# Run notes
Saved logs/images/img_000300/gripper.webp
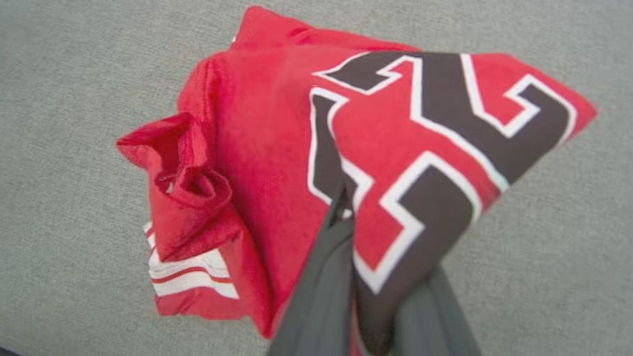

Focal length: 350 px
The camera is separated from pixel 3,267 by 25.3 centimeters.
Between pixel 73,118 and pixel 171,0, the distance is 11.0 centimeters.
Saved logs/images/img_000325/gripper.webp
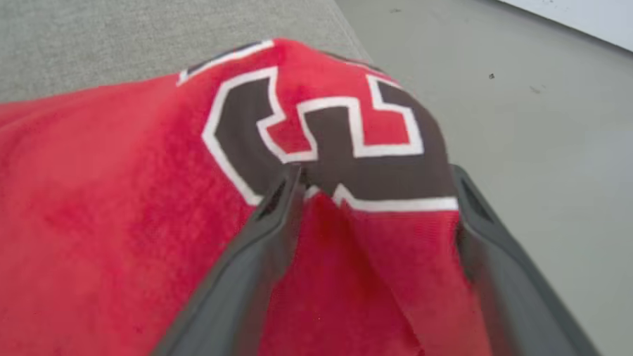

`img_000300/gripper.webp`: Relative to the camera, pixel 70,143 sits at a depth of 25.3 centimeters.
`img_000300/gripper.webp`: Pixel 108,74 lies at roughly 25.7 centimeters from the camera.
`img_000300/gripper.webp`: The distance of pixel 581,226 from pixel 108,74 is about 34.7 centimeters.
